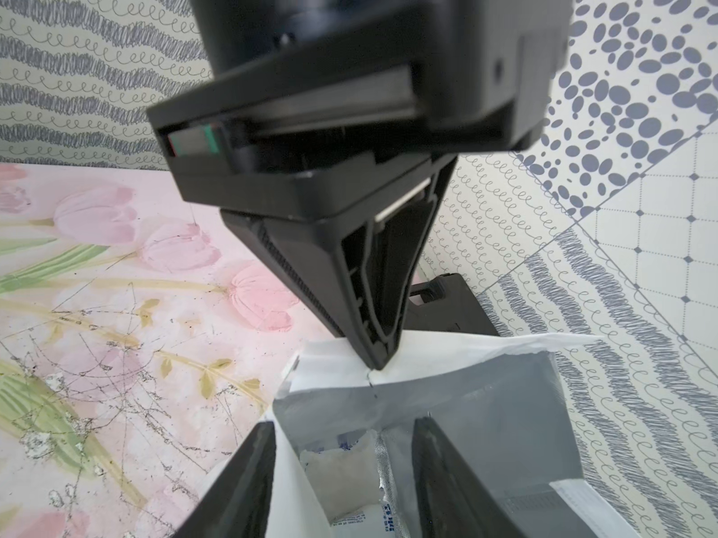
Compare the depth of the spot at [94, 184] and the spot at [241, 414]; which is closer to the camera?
spot at [241, 414]
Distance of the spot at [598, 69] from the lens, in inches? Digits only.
16.5
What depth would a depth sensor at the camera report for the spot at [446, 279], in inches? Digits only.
22.4
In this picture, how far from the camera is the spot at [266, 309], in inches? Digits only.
17.2
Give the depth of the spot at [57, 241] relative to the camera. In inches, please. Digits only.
13.8
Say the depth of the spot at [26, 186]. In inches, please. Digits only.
14.4
